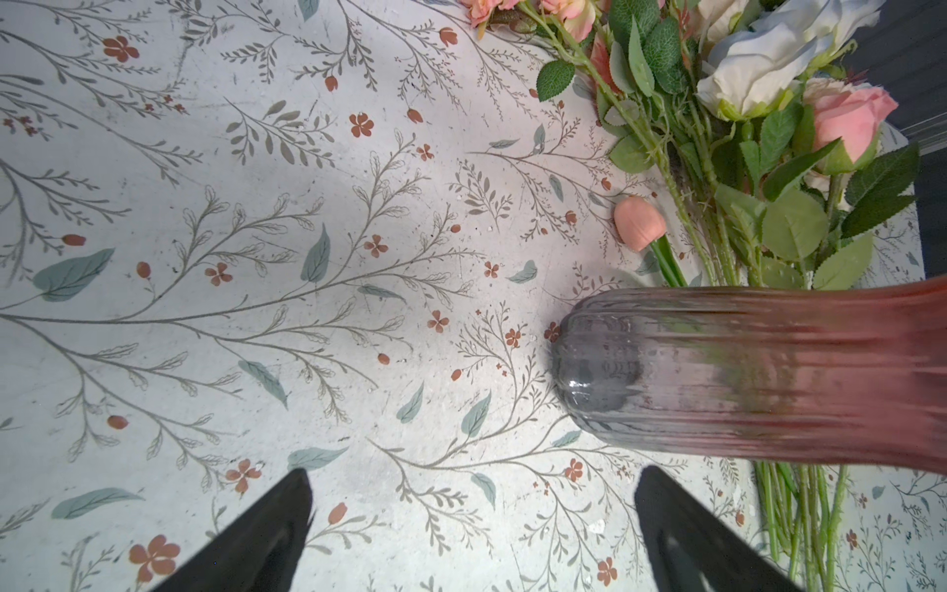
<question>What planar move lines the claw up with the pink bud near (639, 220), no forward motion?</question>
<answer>14 cm to the right; 2 cm up.</answer>
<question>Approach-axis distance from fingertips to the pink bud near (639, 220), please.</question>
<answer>20 cm.</answer>
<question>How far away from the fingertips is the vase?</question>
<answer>12 cm.</answer>
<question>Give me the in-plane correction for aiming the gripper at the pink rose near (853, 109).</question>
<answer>30 cm to the right; 9 cm up.</answer>
